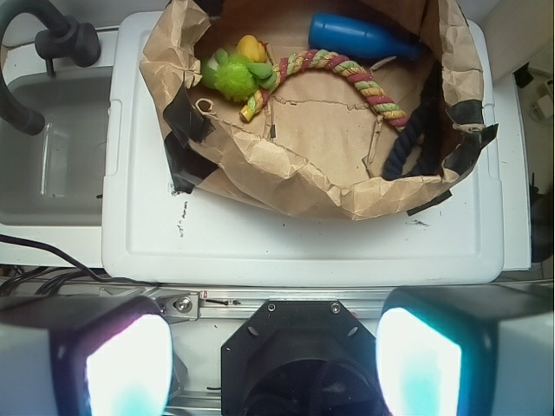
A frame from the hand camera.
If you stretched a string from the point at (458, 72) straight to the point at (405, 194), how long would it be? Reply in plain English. I'd say 0.092 m.
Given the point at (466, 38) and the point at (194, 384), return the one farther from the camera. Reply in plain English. That would be the point at (194, 384).
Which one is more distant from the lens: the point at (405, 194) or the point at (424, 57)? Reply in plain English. The point at (424, 57), it's more distant.
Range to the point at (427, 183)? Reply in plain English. 0.182 m, roughly.
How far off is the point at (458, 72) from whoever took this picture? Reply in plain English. It's about 0.182 m away.
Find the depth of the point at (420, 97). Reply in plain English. 0.267 m from the camera.
